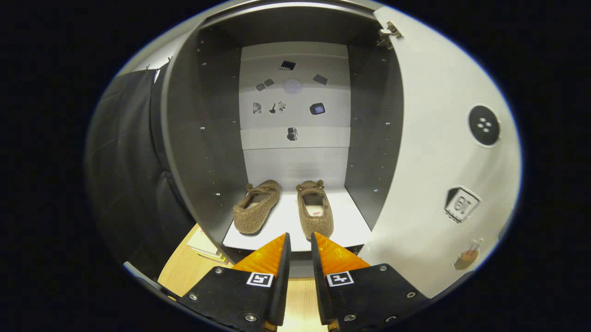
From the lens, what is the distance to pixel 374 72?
21.9 cm

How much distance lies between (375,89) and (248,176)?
1.581 ft

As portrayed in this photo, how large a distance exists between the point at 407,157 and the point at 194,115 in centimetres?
34.6

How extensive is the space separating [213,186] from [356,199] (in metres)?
0.367

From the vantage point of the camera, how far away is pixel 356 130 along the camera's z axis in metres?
0.394

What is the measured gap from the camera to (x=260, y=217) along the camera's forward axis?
30.4 cm

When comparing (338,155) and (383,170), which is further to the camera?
(338,155)

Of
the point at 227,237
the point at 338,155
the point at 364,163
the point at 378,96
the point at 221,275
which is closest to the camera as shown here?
the point at 221,275

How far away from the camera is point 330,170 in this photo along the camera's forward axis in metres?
0.509

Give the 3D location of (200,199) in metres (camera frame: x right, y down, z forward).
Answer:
(-0.177, 0.057, 0.225)

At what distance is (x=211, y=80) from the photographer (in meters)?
0.221

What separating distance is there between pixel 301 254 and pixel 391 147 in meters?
0.430

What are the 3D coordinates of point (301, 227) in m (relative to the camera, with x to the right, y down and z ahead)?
(0.004, 0.147, 0.329)

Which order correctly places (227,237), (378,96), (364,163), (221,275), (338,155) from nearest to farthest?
1. (221,275)
2. (378,96)
3. (227,237)
4. (364,163)
5. (338,155)

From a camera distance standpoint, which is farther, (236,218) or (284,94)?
(284,94)

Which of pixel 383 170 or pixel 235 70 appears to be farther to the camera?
pixel 235 70

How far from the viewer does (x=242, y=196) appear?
438 millimetres

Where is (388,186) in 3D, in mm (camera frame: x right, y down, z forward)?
(155, 30, 230)

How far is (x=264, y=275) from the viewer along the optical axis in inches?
2.61

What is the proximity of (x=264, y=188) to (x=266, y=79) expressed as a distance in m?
0.379

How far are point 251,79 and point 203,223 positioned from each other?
1.532ft

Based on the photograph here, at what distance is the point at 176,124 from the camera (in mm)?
156

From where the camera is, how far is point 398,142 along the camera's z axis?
0.640ft
